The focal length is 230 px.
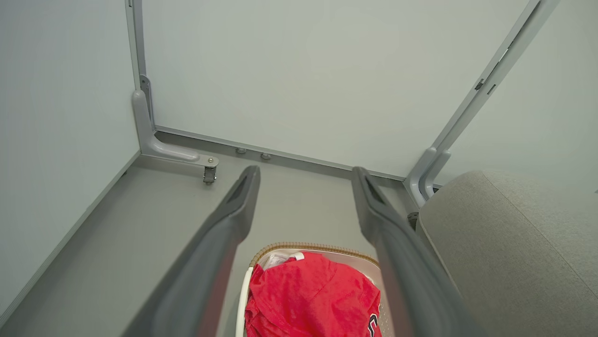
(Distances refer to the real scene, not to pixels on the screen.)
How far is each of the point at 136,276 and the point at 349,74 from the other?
712 mm

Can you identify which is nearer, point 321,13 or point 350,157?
point 321,13

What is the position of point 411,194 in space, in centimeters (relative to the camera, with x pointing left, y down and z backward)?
(-41.9, 12.3, -84.2)

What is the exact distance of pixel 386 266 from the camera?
0.225 feet

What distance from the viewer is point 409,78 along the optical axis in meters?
0.663

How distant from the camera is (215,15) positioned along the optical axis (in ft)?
1.786

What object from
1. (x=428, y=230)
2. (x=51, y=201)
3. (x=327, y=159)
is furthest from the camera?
(x=327, y=159)

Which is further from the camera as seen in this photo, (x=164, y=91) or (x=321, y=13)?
(x=164, y=91)

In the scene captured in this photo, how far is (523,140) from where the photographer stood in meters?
0.811

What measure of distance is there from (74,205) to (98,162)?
94 millimetres

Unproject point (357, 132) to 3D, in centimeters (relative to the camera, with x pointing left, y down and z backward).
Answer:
(-19.7, -9.6, -76.4)

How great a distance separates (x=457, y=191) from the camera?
0.577m

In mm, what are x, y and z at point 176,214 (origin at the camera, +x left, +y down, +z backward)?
(322, 138, -589)

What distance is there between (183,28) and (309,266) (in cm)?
62.5

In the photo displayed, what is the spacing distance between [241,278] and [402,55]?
2.320ft

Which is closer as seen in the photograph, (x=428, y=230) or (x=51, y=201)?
(x=51, y=201)

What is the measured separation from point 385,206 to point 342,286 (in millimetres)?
398

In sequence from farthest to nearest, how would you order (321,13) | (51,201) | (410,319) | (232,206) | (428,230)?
(428,230) > (321,13) > (51,201) > (232,206) > (410,319)

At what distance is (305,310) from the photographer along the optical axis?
0.370 metres

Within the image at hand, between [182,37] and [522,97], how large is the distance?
1.043m

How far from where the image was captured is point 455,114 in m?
0.741

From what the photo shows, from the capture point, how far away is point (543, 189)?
1.636 feet

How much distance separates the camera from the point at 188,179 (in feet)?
2.253
